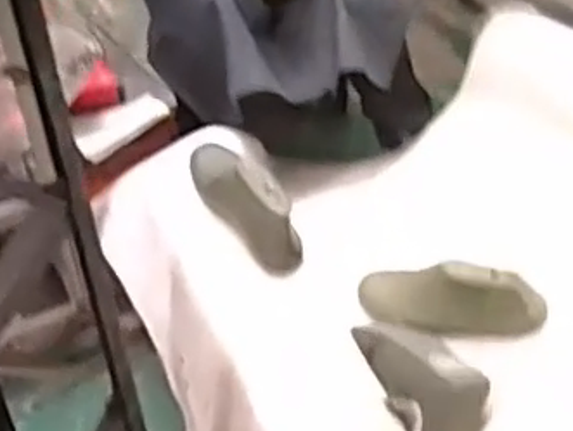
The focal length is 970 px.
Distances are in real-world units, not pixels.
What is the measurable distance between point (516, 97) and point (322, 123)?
0.479 meters

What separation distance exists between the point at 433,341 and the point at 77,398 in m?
0.626

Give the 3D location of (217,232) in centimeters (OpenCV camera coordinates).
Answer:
(-9.8, 2.3, 137.8)

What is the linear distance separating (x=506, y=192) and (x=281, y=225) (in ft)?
1.631

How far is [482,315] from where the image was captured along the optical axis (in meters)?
1.213

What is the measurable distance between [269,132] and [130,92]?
44.7 cm

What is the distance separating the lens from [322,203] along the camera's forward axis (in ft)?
5.313

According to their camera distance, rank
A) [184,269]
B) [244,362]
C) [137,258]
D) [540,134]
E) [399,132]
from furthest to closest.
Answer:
[399,132] > [540,134] > [137,258] > [184,269] > [244,362]

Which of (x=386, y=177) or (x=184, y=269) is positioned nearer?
(x=184, y=269)

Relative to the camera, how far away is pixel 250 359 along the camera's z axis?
3.723ft

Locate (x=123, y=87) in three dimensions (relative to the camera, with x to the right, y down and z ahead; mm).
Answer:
(-275, -216, 1623)

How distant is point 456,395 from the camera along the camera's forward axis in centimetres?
109.3

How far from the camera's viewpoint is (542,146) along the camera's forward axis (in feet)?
5.233

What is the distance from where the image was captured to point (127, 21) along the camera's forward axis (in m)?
2.777

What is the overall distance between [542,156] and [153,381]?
2.349 feet

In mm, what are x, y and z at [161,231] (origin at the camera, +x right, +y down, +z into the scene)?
(-176, 21, 1376)

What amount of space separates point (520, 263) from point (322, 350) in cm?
41.3

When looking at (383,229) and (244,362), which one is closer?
(244,362)

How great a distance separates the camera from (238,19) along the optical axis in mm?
1511

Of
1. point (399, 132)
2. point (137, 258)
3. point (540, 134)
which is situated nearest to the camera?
point (137, 258)

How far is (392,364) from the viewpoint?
1158 millimetres

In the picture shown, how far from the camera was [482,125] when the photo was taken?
1672 mm
